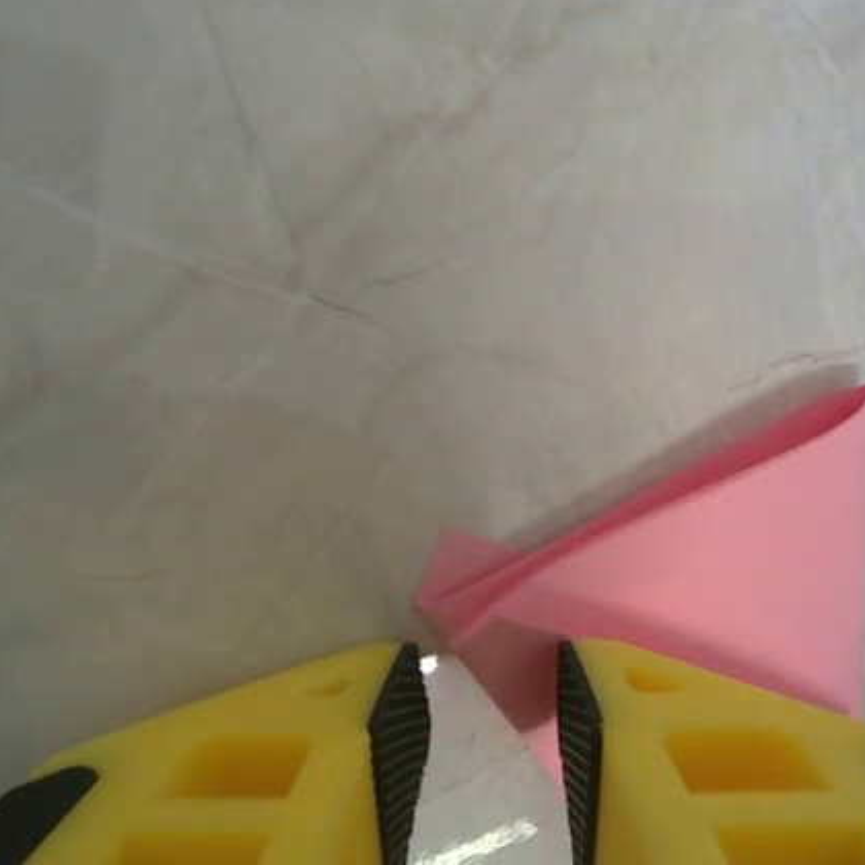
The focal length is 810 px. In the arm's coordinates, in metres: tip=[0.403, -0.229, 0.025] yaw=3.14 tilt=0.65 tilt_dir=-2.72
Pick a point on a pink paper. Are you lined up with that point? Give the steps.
Pink paper: pixel (728, 571)
Spot straight below the gripper: (460, 661)
Offset right in the image ~ 0.045 m
Offset up in the image ~ 0.000 m
Image right, in the arm's axes = (cos(yaw), sin(yaw)) = (cos(3.14), sin(3.14)) = (-1.000, 0.002)
Image up, in the arm's axes = (-sin(yaw), cos(yaw)) = (-0.002, -1.000)
Move = offset right * image right + offset up * image up = 0.045 * (-1.000, 0.002) + 0.000 * (-0.002, -1.000) = (-0.045, 0.000) m
New position = tip + move = (0.403, -0.229) + (-0.045, 0.000) = (0.358, -0.229) m
Distance to move = sqrt((-0.045)**2 + 0.000**2) = 0.045 m
Lined up (within 0.02 m)? 0.045 >= 0.02, so no
